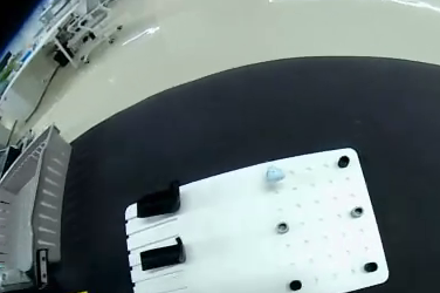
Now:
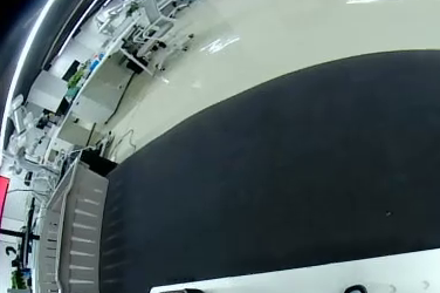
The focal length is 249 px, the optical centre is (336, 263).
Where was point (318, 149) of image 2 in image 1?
[252, 112]
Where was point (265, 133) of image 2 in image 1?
[219, 103]
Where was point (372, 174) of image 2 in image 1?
[281, 123]
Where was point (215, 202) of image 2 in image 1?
[185, 143]
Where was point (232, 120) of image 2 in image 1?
[195, 96]
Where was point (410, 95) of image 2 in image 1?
[306, 84]
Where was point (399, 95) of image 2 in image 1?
[300, 84]
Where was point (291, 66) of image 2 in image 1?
[236, 64]
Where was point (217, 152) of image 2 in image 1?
[184, 115]
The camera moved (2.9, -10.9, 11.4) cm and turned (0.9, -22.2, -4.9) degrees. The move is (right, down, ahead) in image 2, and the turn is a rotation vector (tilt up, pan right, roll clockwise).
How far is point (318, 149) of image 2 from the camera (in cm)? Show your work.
Match in image 1: (252, 112)
Lens distortion: too large to triangulate
Depth ≈ 16.7 cm
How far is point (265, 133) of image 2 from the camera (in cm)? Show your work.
Match in image 1: (219, 103)
Lens distortion: too large to triangulate
Depth ≈ 18.0 cm
